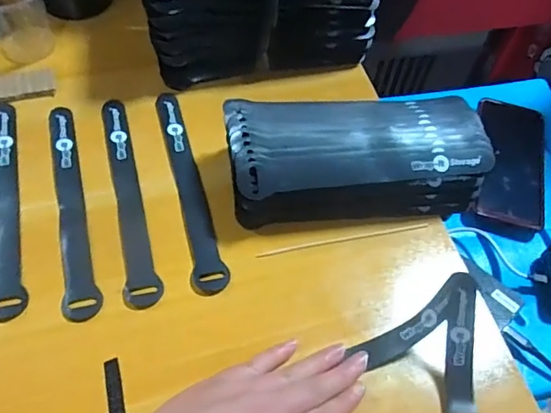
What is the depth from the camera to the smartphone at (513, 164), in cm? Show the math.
Edges: (511, 103), (507, 224)
Actual size across the line of sight ~ 13.9 cm
Apparent size = sqrt((511 - 507)**2 + (224 - 103)**2) = 121 px
Focal length ~ 500 px
Depth = focal length * actual size / apparent size = 500 * 13.9 / 121 = 57.4 cm
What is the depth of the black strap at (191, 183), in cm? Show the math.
Edges: (173, 94), (214, 295)
Actual size across the line of sight ~ 16.9 cm
Apparent size = sqrt((214 - 173)**2 + (295 - 94)**2) = 205 px
Depth = focal length * actual size / apparent size = 500 * 16.9 / 205 = 41.2 cm
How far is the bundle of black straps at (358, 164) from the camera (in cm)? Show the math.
Edges: (230, 166), (492, 147)
Actual size across the line of sight ~ 21.5 cm
Apparent size = sqrt((492 - 230)**2 + (166 - 147)**2) = 263 px
Depth = focal length * actual size / apparent size = 500 * 21.5 / 263 = 40.9 cm
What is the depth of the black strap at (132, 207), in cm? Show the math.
Edges: (119, 101), (144, 309)
Actual size across the line of sight ~ 16.8 cm
Apparent size = sqrt((144 - 119)**2 + (309 - 101)**2) = 209 px
Depth = focal length * actual size / apparent size = 500 * 16.8 / 209 = 40.2 cm
